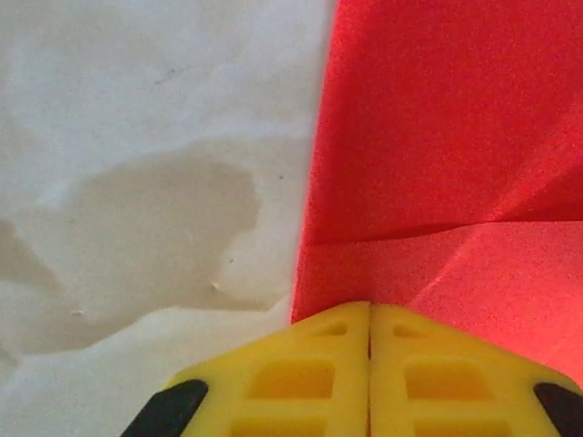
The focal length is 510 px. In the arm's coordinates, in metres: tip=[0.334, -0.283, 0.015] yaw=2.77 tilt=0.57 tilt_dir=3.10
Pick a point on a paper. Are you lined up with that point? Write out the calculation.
Paper: at (519, 47)
Going straight down, the gripper lands at: (367, 326)
Error right in the picture ≈ 0.031 m
Error up in the picture ≈ 0.050 m
Picture right, in the arm's axes = (cos(yaw), sin(yaw)) = (cos(2.77), sin(2.77)) = (-0.932, 0.363)
Picture up, in the arm's axes = (-sin(yaw), cos(yaw)) = (-0.363, -0.932)
Move = error right × picture right + error up × picture up = 0.031 × (-0.932, 0.363) + 0.050 × (-0.363, -0.932) = (-0.047, -0.035) m
Goal = tip + move = (0.334, -0.283) + (-0.047, -0.035) = (0.287, -0.318) m
Distance to move = √((-0.047)² + (-0.035)²) = 0.059 m
Lined up (within 0.02 m)? 0.059 ≥ 0.02, so no
